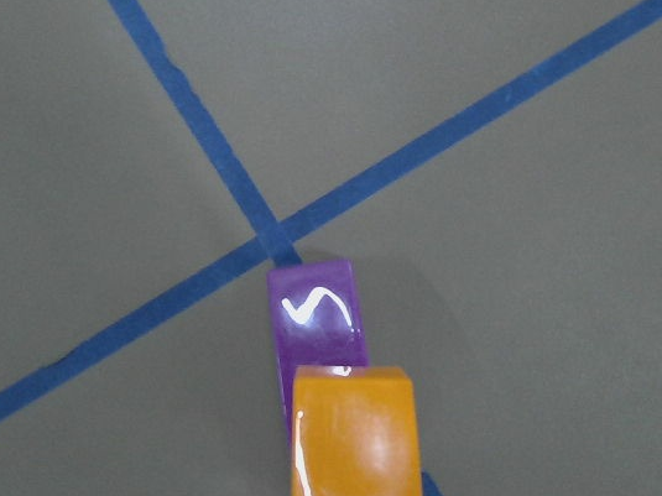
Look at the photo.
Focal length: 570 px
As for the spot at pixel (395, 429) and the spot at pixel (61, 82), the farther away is the spot at pixel (61, 82).
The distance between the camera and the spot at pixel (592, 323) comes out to 233 millimetres.
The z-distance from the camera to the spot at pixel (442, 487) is 231 millimetres.
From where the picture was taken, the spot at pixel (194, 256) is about 227 millimetres away.
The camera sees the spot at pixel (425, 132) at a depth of 231 millimetres.
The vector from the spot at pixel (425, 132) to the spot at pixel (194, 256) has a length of 105 millimetres.
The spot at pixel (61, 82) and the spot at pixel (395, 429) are 186 millimetres apart.
